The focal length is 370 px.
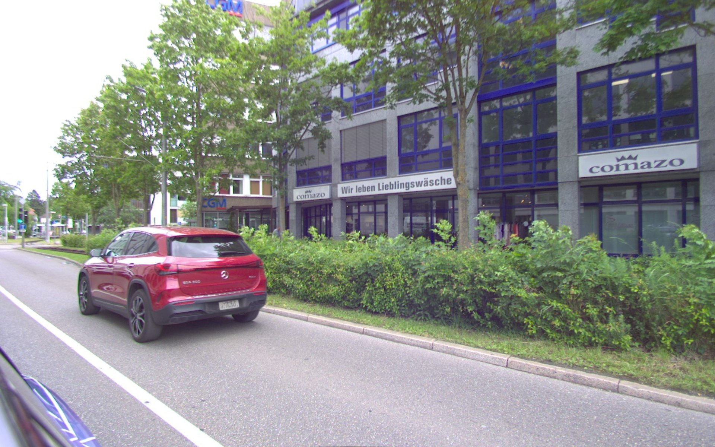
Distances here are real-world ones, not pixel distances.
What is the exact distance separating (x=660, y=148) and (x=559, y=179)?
289 cm

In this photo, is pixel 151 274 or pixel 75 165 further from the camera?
pixel 75 165

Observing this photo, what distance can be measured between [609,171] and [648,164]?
3.34ft

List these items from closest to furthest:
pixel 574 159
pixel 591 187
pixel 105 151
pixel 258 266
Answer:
pixel 258 266, pixel 574 159, pixel 591 187, pixel 105 151

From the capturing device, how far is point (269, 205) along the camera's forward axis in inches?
1320

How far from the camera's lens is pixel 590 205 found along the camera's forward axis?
49.4 ft

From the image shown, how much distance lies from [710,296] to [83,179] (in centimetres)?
4464

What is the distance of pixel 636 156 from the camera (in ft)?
38.1

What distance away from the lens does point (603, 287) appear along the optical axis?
437cm

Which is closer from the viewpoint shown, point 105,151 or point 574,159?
point 574,159

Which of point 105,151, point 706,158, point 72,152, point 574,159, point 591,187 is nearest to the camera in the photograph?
point 706,158

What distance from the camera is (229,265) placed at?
4329 mm

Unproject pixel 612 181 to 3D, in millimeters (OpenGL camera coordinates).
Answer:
(9861, 1490, -14038)

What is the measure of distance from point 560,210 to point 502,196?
2.55 metres

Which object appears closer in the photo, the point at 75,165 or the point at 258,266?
the point at 258,266

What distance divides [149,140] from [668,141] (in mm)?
28703

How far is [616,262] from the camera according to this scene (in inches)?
183

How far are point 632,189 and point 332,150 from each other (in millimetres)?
13647

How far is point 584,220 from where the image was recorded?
49.3ft

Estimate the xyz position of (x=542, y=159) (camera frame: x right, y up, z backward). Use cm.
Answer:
(726, 231, -1418)

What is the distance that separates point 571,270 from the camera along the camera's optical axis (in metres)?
4.57

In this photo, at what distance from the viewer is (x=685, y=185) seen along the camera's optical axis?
42.6ft

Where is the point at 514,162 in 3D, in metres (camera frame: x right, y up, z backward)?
(6.50, 2.34, -14.84)
